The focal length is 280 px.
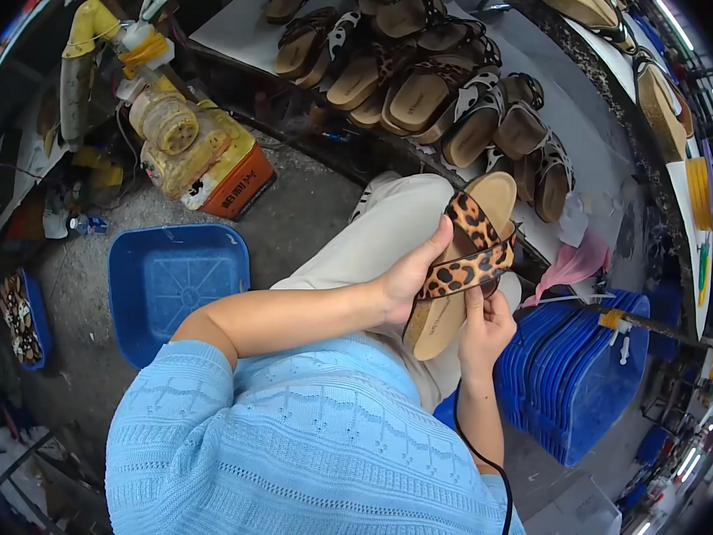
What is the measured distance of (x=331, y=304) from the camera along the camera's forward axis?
11.49 inches

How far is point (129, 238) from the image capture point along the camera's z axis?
2.441 feet

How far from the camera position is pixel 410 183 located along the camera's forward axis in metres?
0.489

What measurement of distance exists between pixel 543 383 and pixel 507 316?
2.023ft

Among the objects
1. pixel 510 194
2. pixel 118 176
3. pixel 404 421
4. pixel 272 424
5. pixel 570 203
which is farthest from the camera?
pixel 118 176

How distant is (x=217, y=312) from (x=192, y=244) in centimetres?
72.0

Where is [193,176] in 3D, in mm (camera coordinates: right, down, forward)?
(-385, -220, 546)

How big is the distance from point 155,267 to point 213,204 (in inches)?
19.85

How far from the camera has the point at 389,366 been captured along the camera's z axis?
37.1cm

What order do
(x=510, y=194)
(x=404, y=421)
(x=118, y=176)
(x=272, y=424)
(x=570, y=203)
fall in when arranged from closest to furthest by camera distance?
(x=272, y=424)
(x=404, y=421)
(x=510, y=194)
(x=570, y=203)
(x=118, y=176)

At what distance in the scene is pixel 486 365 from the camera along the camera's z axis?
29.6 centimetres

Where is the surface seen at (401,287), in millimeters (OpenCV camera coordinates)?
(45, 20, 271)

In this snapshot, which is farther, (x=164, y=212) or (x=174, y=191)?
(x=164, y=212)

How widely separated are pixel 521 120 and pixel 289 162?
30.21 inches

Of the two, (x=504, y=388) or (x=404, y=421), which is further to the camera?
(x=504, y=388)

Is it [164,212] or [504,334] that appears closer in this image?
[504,334]

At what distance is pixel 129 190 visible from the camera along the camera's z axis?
825 millimetres

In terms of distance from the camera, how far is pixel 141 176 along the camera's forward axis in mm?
798

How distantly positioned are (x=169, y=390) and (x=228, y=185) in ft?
1.967

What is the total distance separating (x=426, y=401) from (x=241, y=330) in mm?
344

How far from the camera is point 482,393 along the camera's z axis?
0.997ft

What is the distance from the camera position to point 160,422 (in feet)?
0.388

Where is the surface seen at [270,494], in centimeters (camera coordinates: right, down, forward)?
(-4.8, 12.9, 11.1)
